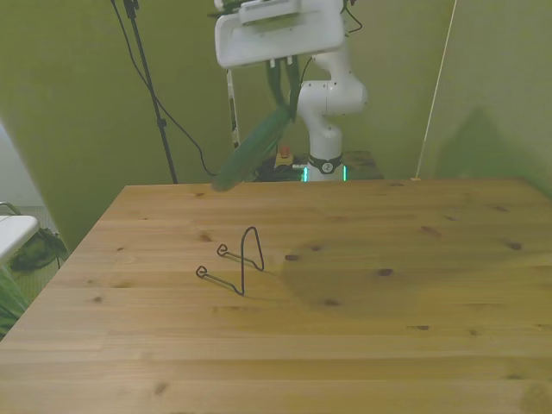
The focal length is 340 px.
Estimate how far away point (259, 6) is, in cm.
50.4
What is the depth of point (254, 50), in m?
0.521
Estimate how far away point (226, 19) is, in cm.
51.3
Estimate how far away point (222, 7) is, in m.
0.503
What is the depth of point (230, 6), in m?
0.501
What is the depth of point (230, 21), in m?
0.515
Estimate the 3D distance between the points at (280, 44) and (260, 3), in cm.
6.4
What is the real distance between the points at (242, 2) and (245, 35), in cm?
4.4
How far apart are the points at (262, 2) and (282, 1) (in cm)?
2.9
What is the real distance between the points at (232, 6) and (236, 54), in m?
0.066
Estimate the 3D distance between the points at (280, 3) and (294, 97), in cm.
13.1
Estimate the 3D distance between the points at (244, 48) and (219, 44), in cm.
4.0
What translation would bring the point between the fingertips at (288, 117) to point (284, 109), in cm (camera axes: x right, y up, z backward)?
-0.7, 0.9, 1.2
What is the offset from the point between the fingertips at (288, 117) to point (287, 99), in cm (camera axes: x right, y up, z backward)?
-0.2, 2.4, 1.7
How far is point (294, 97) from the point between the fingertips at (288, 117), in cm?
3.4
